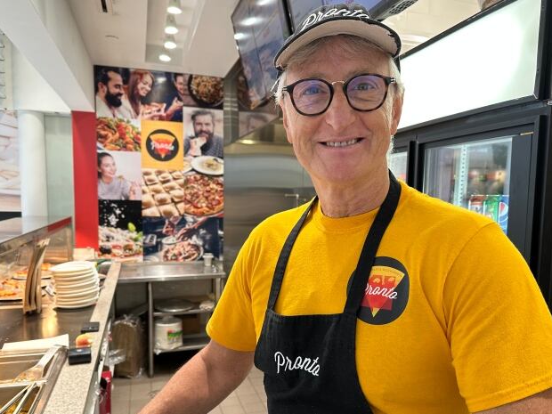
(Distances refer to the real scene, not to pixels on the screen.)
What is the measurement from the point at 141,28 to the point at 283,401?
3548mm

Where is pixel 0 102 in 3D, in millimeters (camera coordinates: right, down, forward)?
(-2982, -1131, 4635)

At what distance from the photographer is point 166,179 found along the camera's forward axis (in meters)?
5.10

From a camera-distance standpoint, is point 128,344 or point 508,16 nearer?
point 508,16

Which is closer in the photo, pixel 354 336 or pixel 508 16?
pixel 354 336

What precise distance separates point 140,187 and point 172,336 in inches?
70.8

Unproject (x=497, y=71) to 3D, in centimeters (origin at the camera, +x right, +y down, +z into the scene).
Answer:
(83, -51, 148)

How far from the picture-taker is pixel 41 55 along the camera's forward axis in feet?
10.1

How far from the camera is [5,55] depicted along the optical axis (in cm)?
466

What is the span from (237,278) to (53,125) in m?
4.62

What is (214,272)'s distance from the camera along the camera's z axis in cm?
478

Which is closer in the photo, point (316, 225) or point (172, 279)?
point (316, 225)

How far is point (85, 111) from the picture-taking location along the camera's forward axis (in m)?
4.82

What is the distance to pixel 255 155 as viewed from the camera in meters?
5.13

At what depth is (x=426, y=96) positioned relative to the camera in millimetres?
1974

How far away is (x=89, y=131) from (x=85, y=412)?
150 inches

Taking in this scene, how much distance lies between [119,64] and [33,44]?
6.58ft

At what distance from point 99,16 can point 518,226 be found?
11.4 ft

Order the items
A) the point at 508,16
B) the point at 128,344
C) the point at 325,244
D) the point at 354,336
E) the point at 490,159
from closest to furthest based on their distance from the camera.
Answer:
the point at 354,336 < the point at 325,244 < the point at 508,16 < the point at 490,159 < the point at 128,344

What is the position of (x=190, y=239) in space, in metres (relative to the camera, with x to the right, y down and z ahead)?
(-1.07, 0.41, 5.25)

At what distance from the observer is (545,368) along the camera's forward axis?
68cm

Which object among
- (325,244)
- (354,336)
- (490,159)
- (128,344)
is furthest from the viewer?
(128,344)

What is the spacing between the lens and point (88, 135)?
4853 mm
